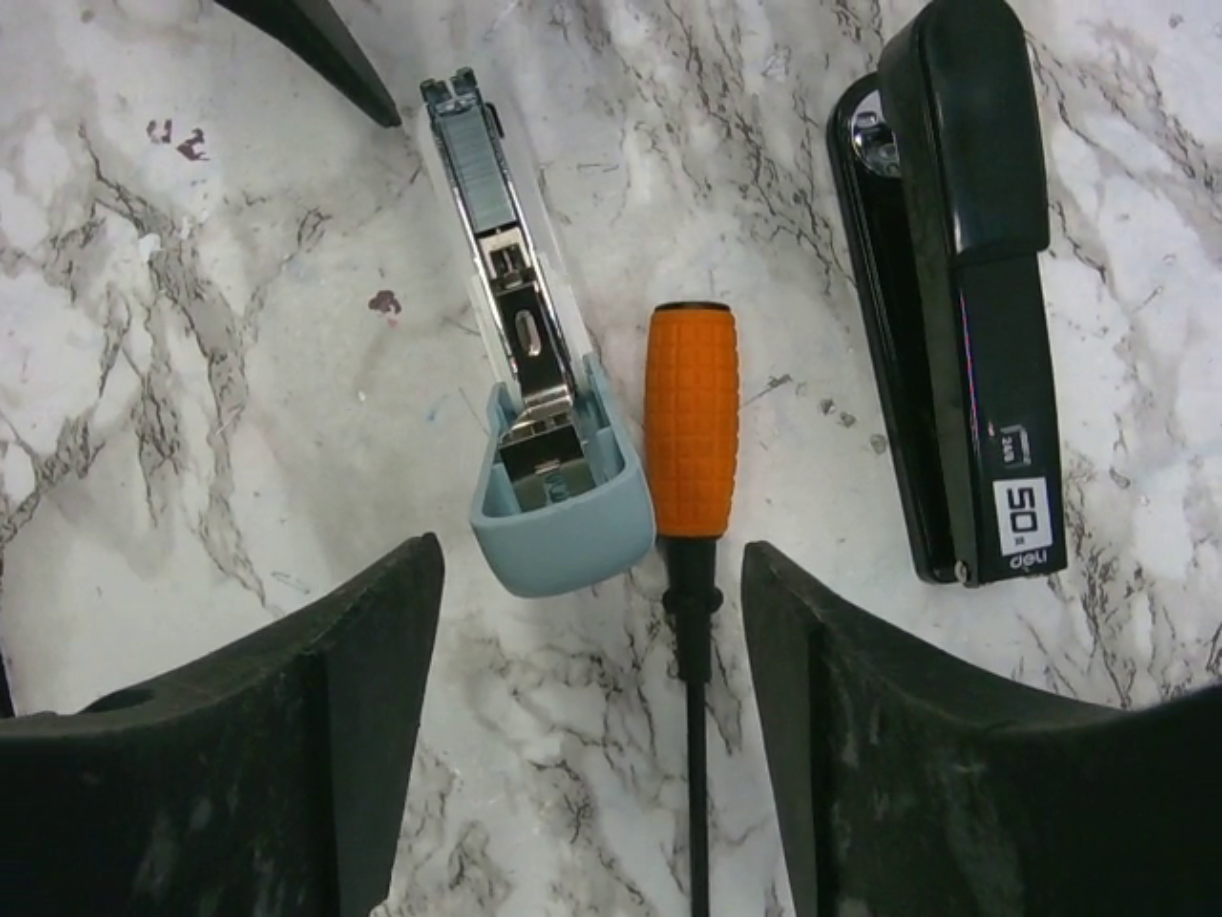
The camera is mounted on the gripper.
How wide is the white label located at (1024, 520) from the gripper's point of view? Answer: About 0.013 m across.
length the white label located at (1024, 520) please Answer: 0.018 m or so.
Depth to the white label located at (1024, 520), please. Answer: It's roughly 0.188 m from the lens.
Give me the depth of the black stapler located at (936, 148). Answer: Depth: 0.174 m.
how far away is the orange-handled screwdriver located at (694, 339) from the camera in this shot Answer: Close to 0.199 m.
